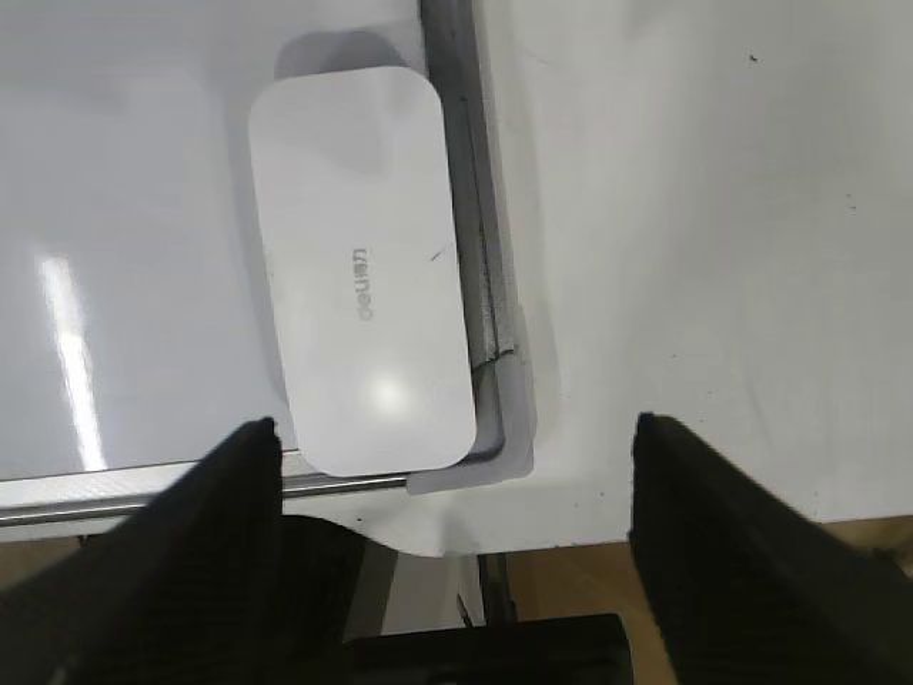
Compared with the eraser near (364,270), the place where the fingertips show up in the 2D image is lower.
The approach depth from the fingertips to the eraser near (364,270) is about 0.110 metres.
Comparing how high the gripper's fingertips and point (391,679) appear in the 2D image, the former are higher.
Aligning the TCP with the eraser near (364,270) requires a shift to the left.
